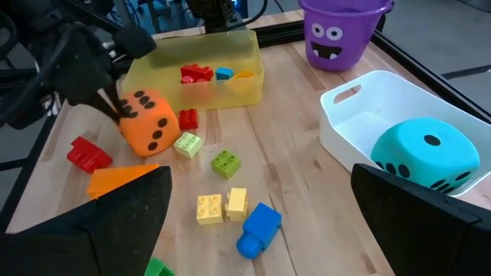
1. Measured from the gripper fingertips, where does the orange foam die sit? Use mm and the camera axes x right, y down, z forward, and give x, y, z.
-153, -39, 259
